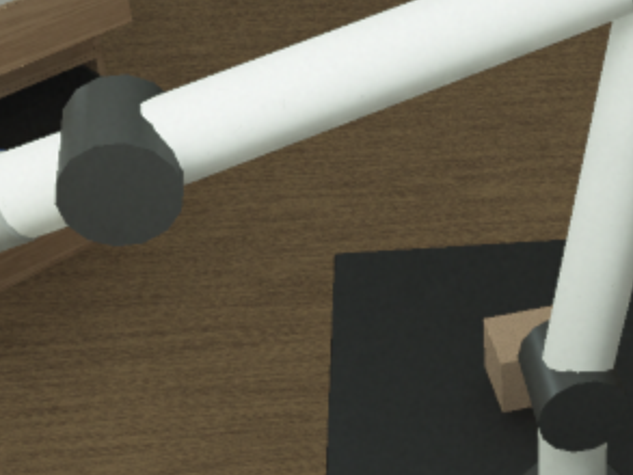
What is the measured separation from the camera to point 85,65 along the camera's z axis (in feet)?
9.348

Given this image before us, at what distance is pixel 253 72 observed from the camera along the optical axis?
2.864 ft

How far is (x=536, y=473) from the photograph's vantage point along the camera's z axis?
3.938 ft

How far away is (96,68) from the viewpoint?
2.841 meters

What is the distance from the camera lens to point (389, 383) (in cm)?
136.1

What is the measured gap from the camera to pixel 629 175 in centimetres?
96.6

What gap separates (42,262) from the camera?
2.935 meters

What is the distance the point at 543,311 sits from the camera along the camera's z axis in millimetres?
1326

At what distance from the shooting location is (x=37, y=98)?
2.924 m
